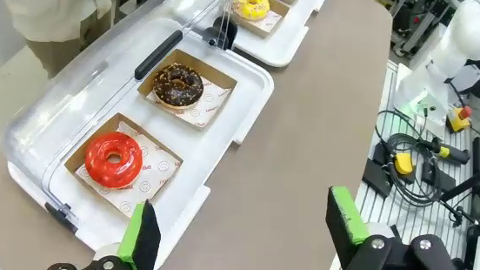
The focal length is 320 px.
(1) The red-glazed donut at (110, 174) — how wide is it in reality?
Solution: roughly 89 millimetres
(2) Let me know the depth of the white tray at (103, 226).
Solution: Maybe 430 millimetres.
